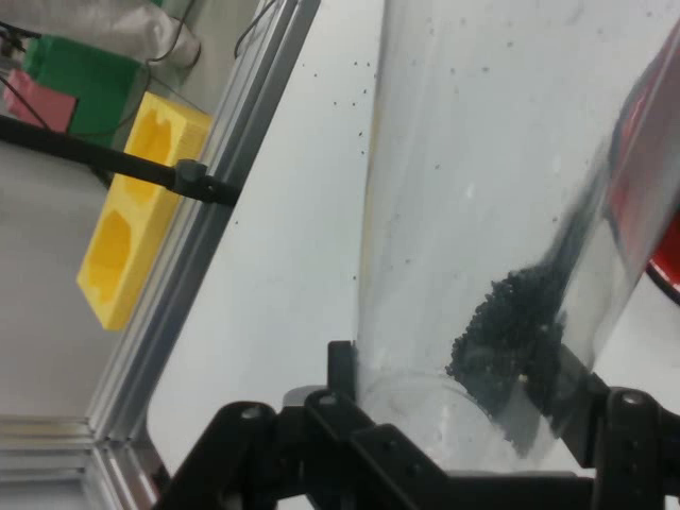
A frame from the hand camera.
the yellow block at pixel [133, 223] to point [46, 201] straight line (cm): 99.6
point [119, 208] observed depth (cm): 88.5
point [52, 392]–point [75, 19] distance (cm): 116.8
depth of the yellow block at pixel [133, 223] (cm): 84.0
